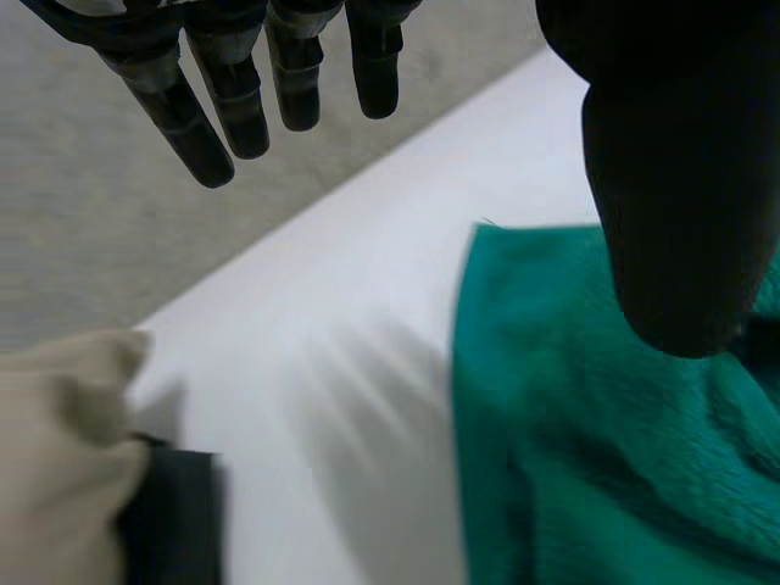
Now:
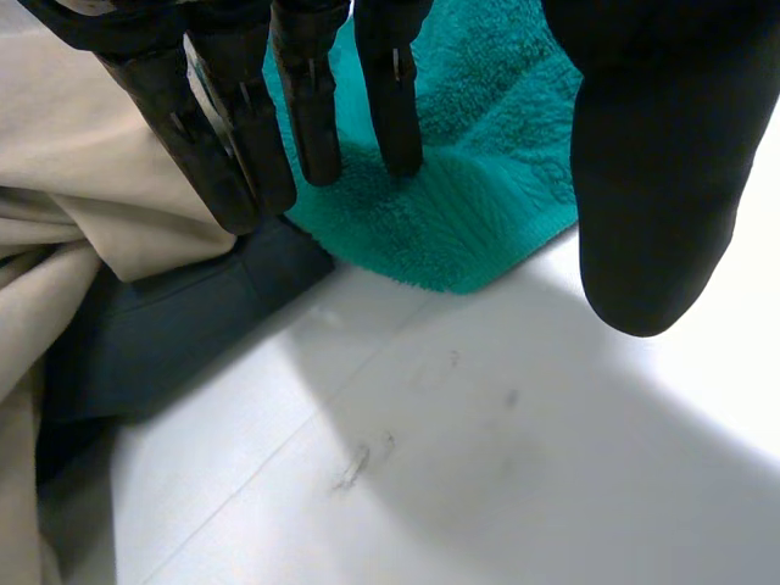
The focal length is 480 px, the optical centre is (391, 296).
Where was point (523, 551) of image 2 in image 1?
out of view
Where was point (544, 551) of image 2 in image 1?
out of view
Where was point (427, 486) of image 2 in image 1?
out of view
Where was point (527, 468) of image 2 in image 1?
out of view
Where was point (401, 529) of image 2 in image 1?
out of view
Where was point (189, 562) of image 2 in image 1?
out of view
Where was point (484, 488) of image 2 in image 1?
out of view
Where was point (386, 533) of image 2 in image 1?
out of view
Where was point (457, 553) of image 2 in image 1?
out of view
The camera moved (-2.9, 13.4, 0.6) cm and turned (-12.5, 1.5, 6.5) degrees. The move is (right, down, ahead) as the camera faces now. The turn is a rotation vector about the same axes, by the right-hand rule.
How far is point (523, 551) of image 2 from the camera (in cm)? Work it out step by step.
In image 1: out of view, so can't triangulate
Estimated depth ≈ 13.8 cm
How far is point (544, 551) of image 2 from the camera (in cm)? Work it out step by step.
In image 1: out of view, so can't triangulate
Estimated depth ≈ 13.6 cm
